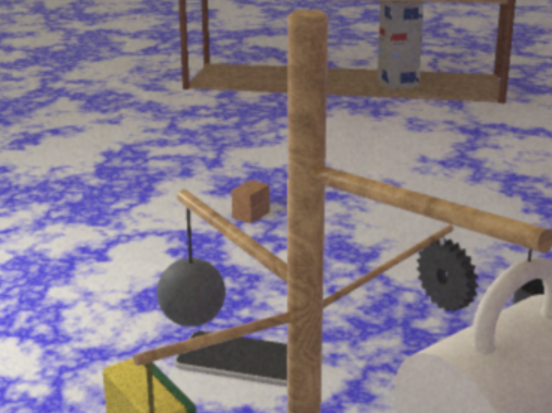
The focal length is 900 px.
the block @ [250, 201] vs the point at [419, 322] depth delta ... 26 cm
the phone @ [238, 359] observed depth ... 107 cm
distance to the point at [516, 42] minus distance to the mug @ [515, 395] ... 210 cm
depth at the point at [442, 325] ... 115 cm
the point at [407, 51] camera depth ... 204 cm
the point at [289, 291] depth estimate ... 59 cm
